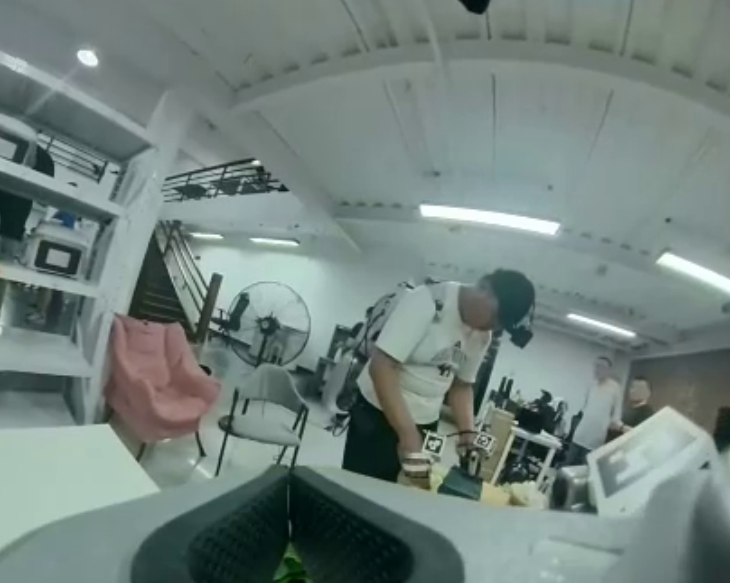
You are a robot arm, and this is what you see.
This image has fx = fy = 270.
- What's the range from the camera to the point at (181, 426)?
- 126.6 centimetres
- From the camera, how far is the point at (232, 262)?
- 550.0 centimetres
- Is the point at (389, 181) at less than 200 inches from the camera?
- yep
